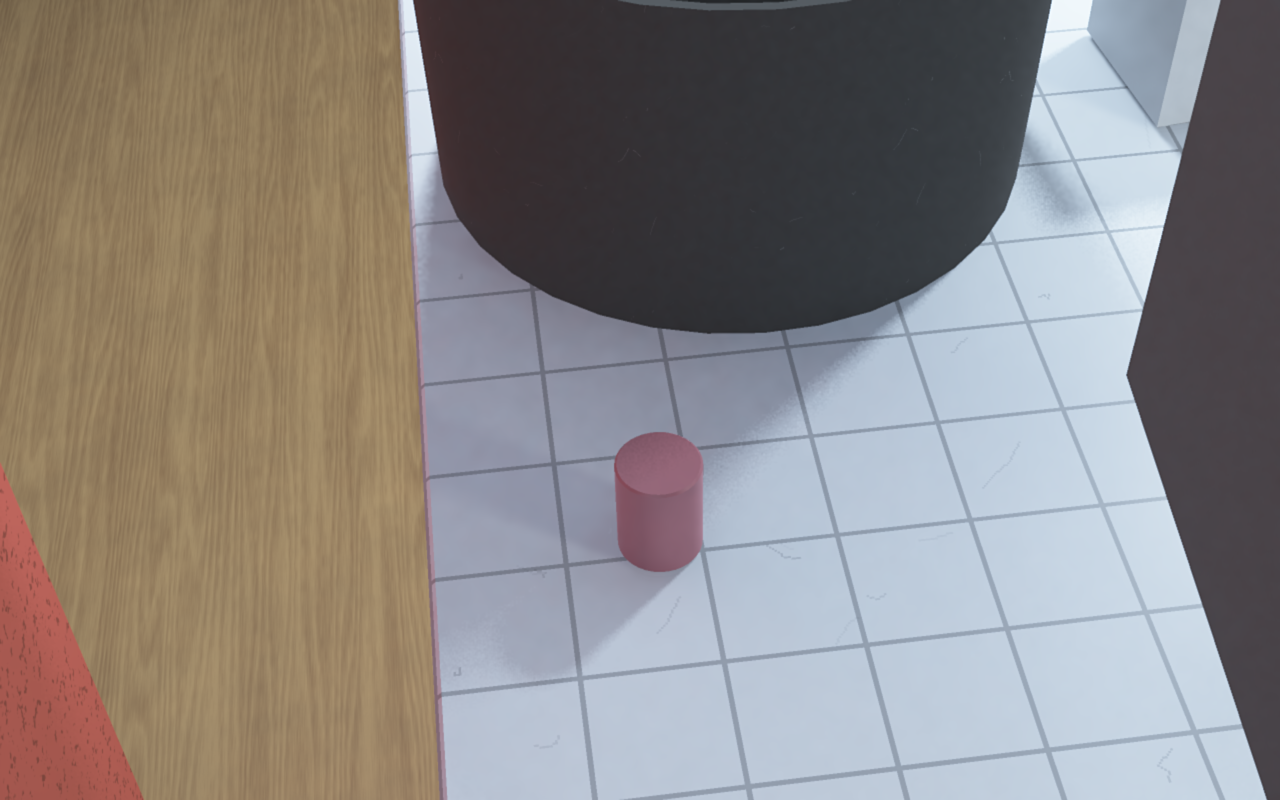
the surface at (416, 90) camera range - 611 mm
the cylinder located at (659, 501) camera depth - 439 mm
the surface at (736, 106) depth (from camera) - 460 mm
camera range to the surface at (688, 559) - 459 mm
